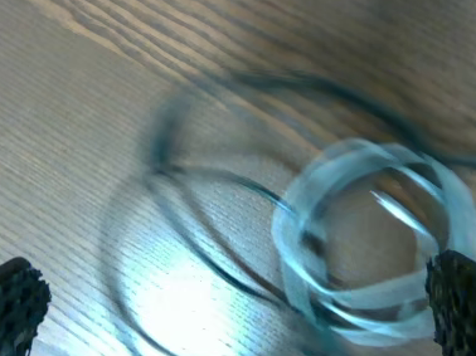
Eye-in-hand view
TCP lateral offset to the white coil: right by 3.0 inches
end effector to the white coil axial: 6.0 inches
